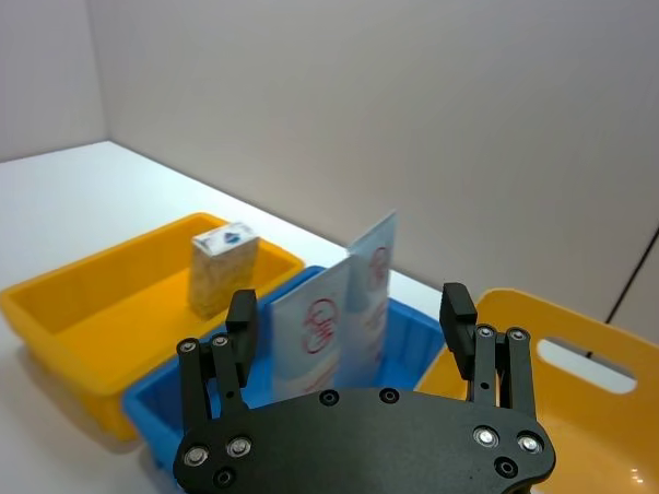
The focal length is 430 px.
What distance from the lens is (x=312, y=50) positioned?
520 mm

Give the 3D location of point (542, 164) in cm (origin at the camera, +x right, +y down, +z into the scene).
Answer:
(21.4, -8.3, 42.5)

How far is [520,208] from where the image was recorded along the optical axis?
454 mm

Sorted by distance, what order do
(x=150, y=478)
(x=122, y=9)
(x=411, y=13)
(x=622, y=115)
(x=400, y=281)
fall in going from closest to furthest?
(x=150, y=478)
(x=622, y=115)
(x=411, y=13)
(x=400, y=281)
(x=122, y=9)

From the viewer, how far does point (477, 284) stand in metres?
0.520

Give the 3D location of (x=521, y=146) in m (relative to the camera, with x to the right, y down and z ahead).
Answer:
(0.194, -0.101, 0.429)

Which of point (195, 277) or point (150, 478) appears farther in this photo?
point (195, 277)

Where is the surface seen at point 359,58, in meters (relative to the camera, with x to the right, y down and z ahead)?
(0.034, -0.216, 0.490)

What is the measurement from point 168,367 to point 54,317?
185 mm

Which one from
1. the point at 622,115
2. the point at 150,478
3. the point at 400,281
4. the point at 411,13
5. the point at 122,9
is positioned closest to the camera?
the point at 150,478

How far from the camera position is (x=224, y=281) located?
1.421 feet

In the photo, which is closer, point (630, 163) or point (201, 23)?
point (630, 163)

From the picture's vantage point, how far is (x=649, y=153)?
37.3 centimetres

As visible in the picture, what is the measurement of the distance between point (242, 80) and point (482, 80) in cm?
33.5

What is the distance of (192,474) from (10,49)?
2.847ft

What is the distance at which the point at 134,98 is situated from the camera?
786mm

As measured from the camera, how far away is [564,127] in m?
0.402

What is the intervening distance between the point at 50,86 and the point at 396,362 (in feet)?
2.554

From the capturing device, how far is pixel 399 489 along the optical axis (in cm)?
9.1

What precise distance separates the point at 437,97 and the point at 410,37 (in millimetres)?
69

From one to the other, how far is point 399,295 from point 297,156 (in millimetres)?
237

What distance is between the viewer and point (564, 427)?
0.384m
